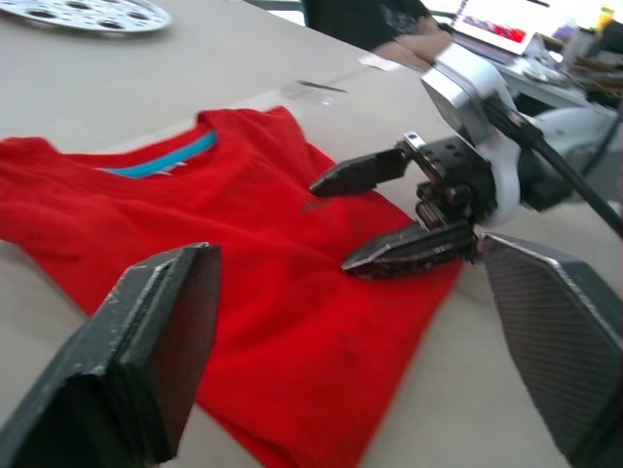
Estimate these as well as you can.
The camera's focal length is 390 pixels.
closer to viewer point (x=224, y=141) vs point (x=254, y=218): Point (x=254, y=218).
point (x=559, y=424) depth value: 2.7 in.
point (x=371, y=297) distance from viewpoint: 8.4 in.
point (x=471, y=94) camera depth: 8.2 in.
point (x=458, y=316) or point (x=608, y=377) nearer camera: Point (x=608, y=377).
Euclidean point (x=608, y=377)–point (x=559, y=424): 0.6 in.
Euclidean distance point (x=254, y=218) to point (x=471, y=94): 5.5 in.
